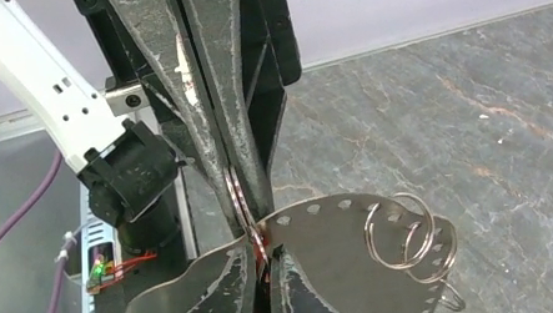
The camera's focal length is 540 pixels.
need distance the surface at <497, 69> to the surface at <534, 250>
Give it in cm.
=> about 29.9 centimeters
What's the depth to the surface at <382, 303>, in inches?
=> about 6.4 inches
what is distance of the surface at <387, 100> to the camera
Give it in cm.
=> about 72.5 centimeters
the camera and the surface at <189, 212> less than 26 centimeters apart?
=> no
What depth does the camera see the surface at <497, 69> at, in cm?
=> about 74.3 centimeters
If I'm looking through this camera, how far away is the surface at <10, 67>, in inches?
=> about 18.3 inches
